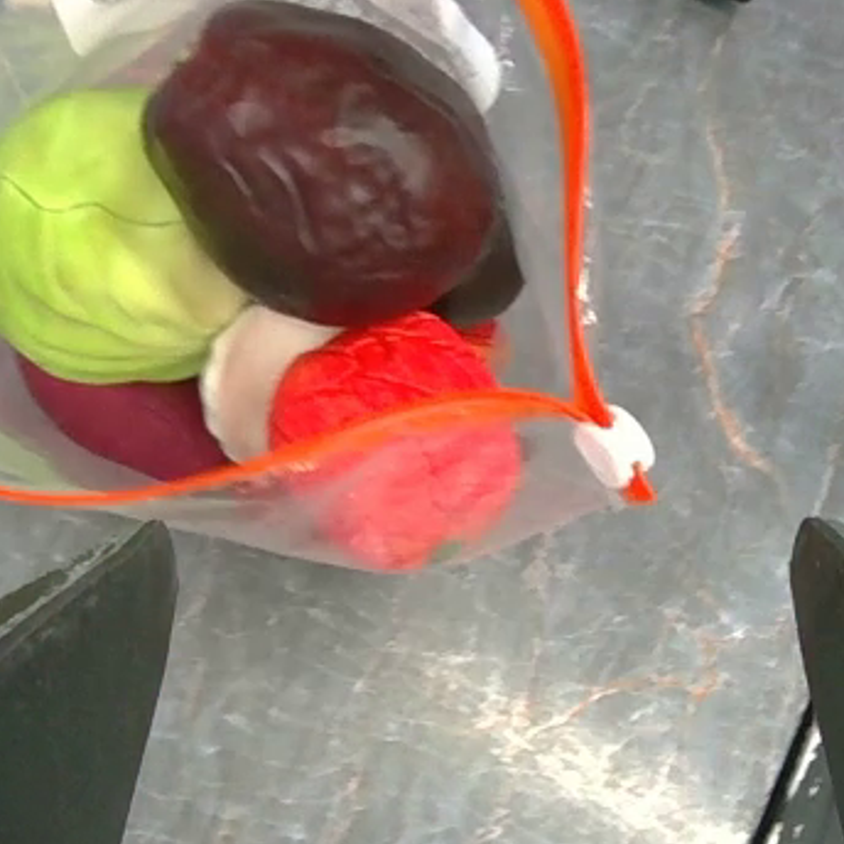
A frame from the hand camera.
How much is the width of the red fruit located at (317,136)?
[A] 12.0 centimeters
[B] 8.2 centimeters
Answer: [B]
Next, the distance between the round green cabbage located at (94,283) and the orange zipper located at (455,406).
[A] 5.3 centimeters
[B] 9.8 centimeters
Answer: [B]
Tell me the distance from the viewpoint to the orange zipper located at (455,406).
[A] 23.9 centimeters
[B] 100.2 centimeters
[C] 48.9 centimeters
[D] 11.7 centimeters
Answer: [A]
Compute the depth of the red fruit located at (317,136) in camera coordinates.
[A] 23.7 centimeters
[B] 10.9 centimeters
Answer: [A]
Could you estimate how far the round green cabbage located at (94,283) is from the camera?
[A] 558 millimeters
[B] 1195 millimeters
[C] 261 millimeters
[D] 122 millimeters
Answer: [C]
